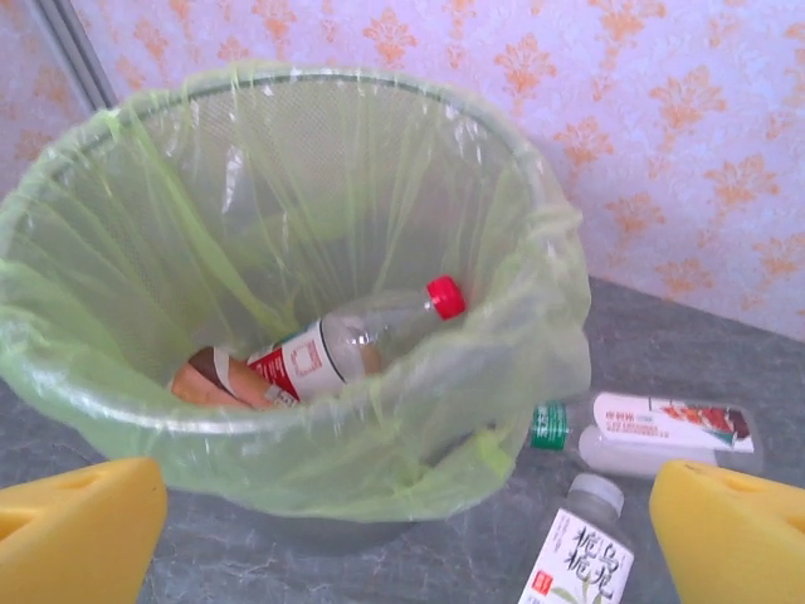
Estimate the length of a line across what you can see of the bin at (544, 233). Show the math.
Real span ~ 27.4 cm
Opposite edges: (294, 69), (294, 515)
Apparent span = 515 - 69 = 446 px
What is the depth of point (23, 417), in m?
0.47
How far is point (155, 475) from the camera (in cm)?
9.1
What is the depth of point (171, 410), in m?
0.17
